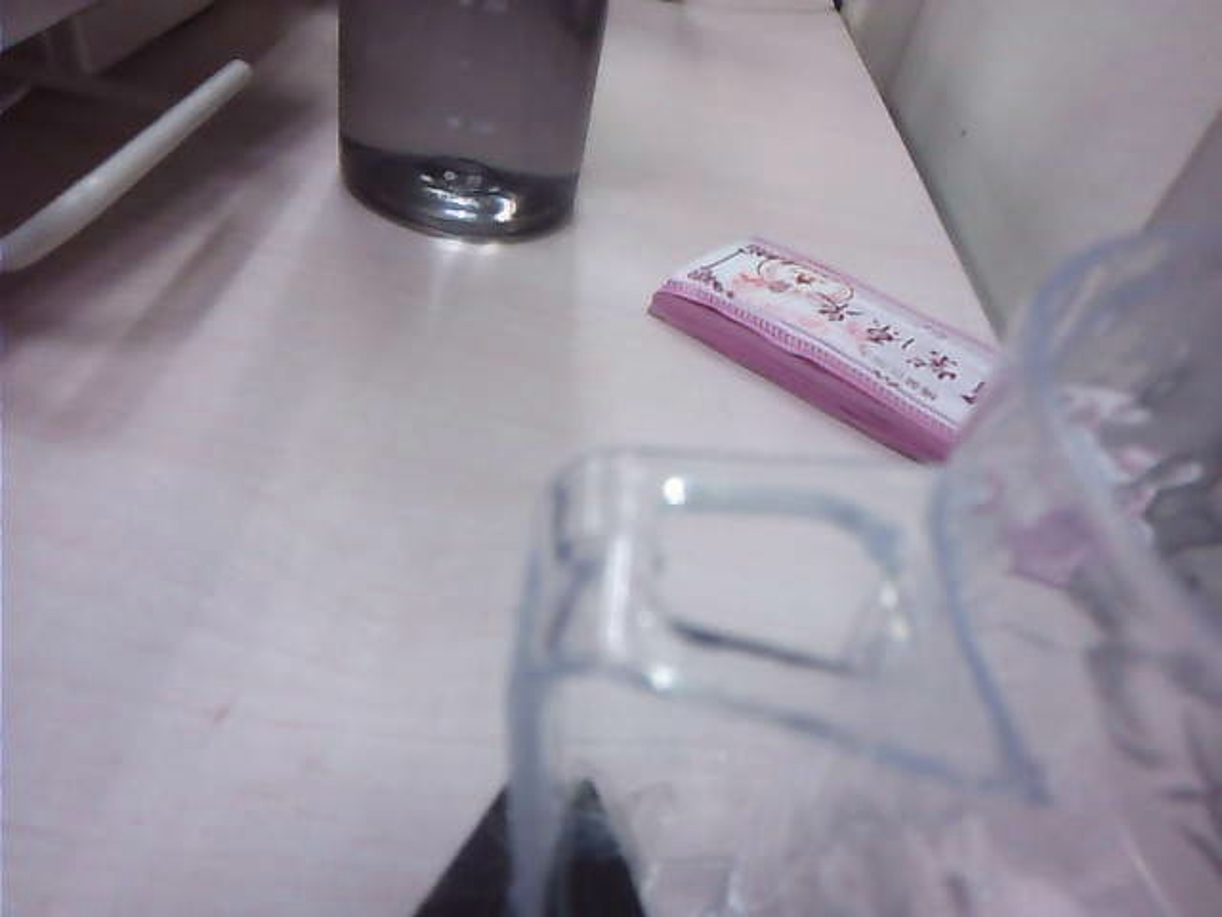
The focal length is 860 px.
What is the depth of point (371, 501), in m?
0.172
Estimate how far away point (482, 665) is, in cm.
14.9
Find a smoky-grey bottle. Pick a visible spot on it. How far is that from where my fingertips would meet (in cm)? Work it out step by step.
Where the fingertips would meet: pixel (542, 808), depth: about 9.5 cm
Smoky-grey bottle: pixel (464, 94), depth: about 23.1 cm
Forward = object depth - fingertip depth = 23.1 - 9.5 = 13.6 cm
Right of the fingertips: about -3.4 cm
Down from the fingertips: about -13.5 cm
Total distance = sqrt(forward^2 + right^2 + down^2) = sqrt(13.6^2 + (-3.4)^2 + (-13.5)^2) = 19.5 cm
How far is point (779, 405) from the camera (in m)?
0.223
